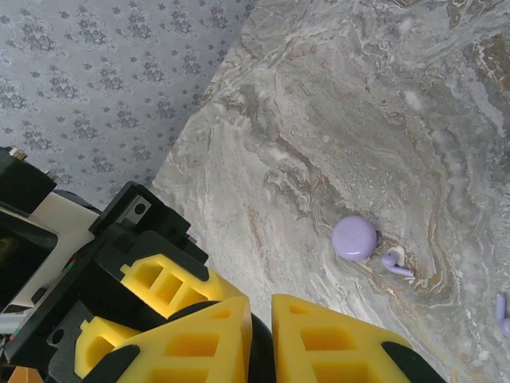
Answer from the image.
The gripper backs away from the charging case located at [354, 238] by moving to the left.
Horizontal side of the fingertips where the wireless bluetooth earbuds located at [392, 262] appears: right
